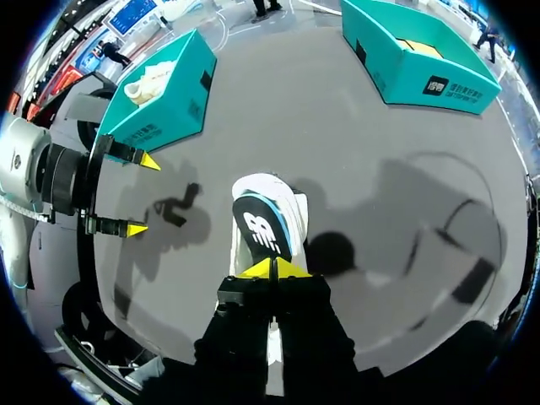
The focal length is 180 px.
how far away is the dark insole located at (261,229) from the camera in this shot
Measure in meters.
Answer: 0.189 m
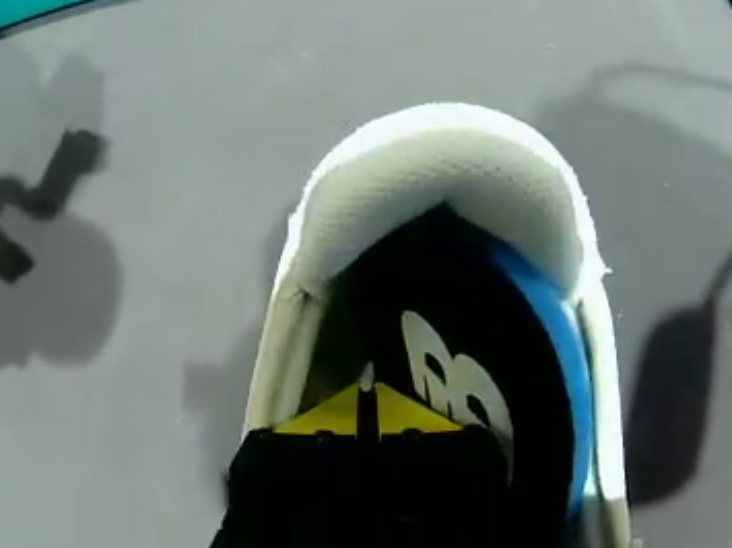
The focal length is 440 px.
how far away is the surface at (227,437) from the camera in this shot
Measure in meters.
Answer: 0.166 m
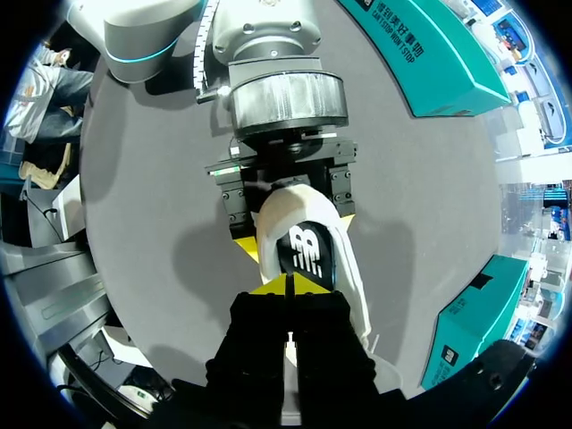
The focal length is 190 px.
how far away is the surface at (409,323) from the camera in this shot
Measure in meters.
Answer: 0.254 m
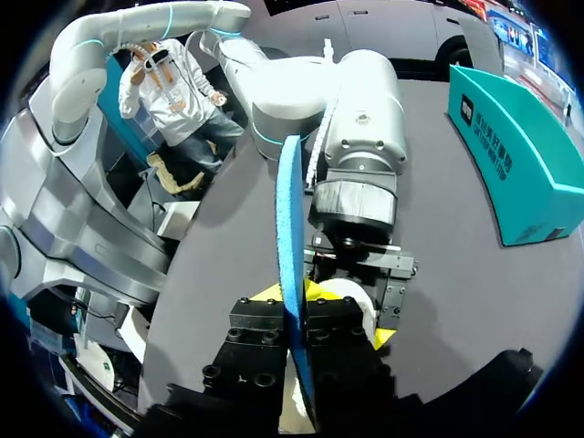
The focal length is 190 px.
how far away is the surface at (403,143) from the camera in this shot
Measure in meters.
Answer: 0.176 m
